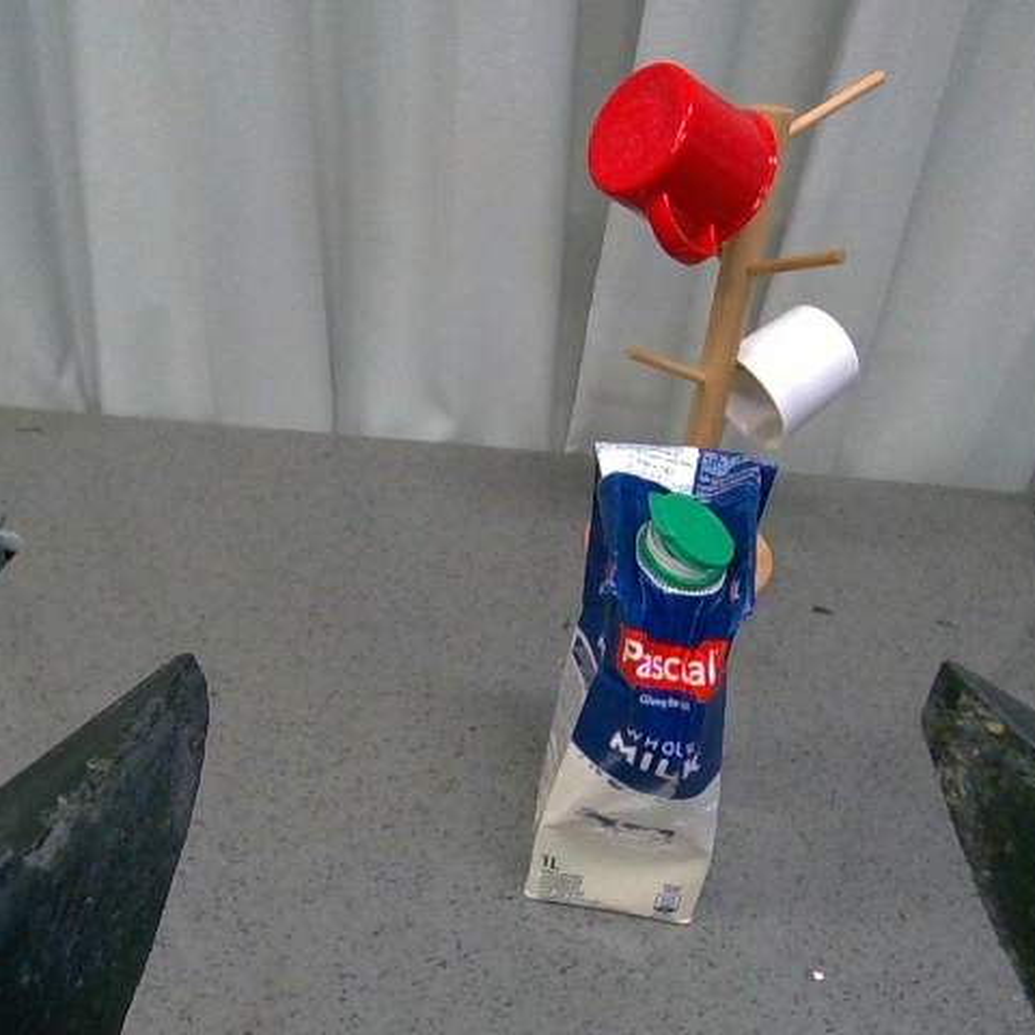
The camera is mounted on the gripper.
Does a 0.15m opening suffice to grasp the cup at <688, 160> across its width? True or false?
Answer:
true
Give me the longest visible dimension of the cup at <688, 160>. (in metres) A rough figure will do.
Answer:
about 0.09m
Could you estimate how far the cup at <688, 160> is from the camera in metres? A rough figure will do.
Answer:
about 0.40m
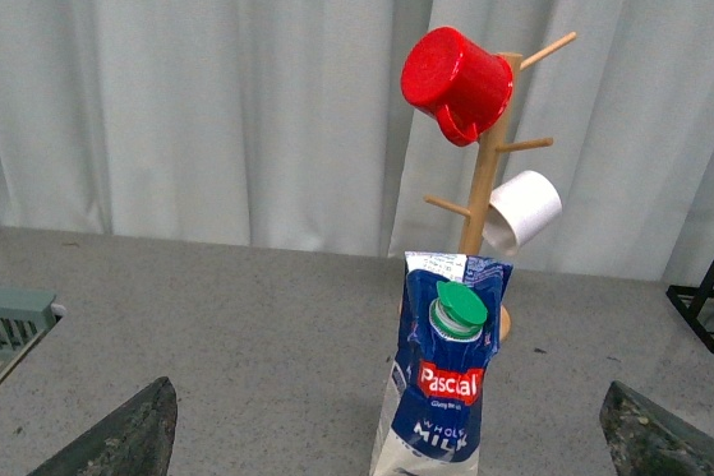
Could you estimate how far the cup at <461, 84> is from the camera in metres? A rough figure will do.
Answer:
about 0.40m
